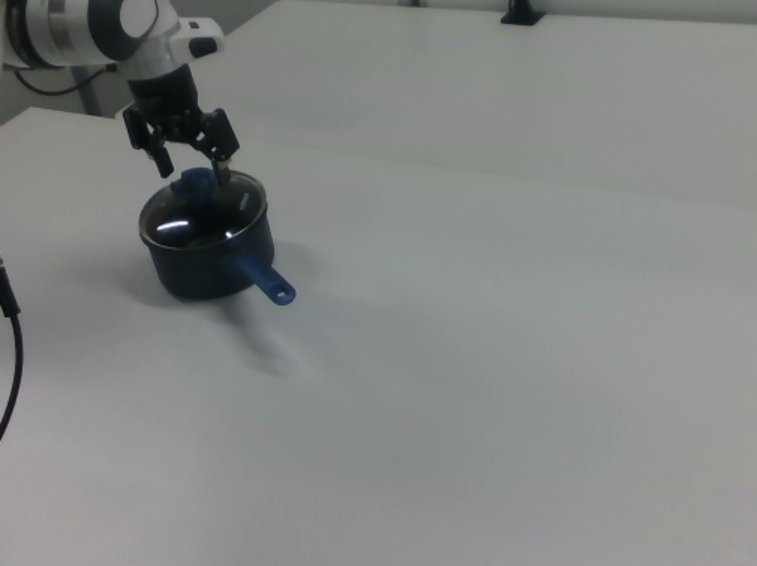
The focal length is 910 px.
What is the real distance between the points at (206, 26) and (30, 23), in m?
0.21
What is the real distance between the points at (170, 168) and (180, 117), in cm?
11.6
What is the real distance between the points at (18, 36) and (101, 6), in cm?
9.9
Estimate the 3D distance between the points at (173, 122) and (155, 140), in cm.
4.4
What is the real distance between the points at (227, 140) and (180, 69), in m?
0.10
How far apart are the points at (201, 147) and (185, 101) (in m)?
0.06
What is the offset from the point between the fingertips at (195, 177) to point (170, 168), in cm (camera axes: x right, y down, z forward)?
-3.8, -1.3, 1.8
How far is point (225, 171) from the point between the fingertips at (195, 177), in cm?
6.0
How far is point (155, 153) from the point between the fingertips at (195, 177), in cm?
6.1
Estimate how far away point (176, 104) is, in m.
1.09
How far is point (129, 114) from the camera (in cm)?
115.5
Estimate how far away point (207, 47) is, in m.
1.08
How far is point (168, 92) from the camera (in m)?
1.08
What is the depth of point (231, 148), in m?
1.14
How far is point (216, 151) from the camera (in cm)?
113.8
